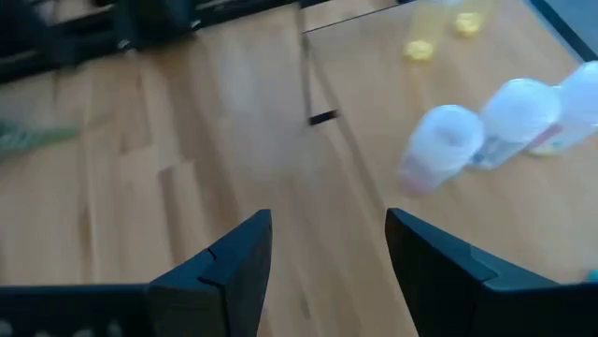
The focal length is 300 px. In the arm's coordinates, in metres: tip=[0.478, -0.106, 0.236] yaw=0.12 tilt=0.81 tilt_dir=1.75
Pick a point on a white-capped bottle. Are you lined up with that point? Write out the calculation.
White-capped bottle: at (576, 125)
Spot straight below the gripper: (329, 282)
Error right in the picture ≈ 0.147 m
Error up in the picture ≈ 0.070 m
Picture right, in the arm's axes = (cos(yaw), sin(yaw)) = (cos(0.12), sin(0.12)) = (0.993, 0.120)
Picture up, in the arm's axes = (-sin(yaw), cos(yaw)) = (-0.120, 0.993)
Move = error right · picture right + error up · picture up = 0.147 · (0.993, 0.120) + 0.070 · (-0.120, 0.993) = (0.138, 0.087) m
Goal = tip + move = (0.478, -0.106) + (0.138, 0.087) = (0.616, -0.019) m
Length of the move = √(0.138² + 0.087²) = 0.163 m
Lined up (within 0.02 m)? 0.163 ≥ 0.02, so no
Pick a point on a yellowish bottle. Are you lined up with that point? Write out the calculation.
Yellowish bottle: at (424, 27)
Spot straight below the gripper: (329, 282)
Error right in the picture ≈ 0.074 m
Error up in the picture ≈ 0.159 m
Picture right, in the arm's axes = (cos(yaw), sin(yaw)) = (cos(0.12), sin(0.12)) = (0.993, 0.120)
Picture up, in the arm's axes = (-sin(yaw), cos(yaw)) = (-0.120, 0.993)
Move = error right · picture right + error up · picture up = 0.074 · (0.993, 0.120) + 0.159 · (-0.120, 0.993) = (0.054, 0.167) m
Goal = tip + move = (0.478, -0.106) + (0.054, 0.167) = (0.532, 0.061) m
Length of the move = √(0.054² + 0.167²) = 0.176 m
Lined up (within 0.02 m)? 0.176 ≥ 0.02, so no
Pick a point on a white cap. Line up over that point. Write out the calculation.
White cap: at (521, 110)
Spot straight below the gripper: (329, 282)
Error right in the picture ≈ 0.104 m
Error up in the picture ≈ 0.068 m
Picture right, in the arm's axes = (cos(yaw), sin(yaw)) = (cos(0.12), sin(0.12)) = (0.993, 0.120)
Picture up, in the arm's axes = (-sin(yaw), cos(yaw)) = (-0.120, 0.993)
Move = error right · picture right + error up · picture up = 0.104 · (0.993, 0.120) + 0.068 · (-0.120, 0.993) = (0.095, 0.080) m
Goal = tip + move = (0.478, -0.106) + (0.095, 0.080) = (0.573, -0.026) m
Length of the move = √(0.095² + 0.080²) = 0.124 m
Lined up already (within 0.02 m)? 0.124 ≥ 0.02, so no
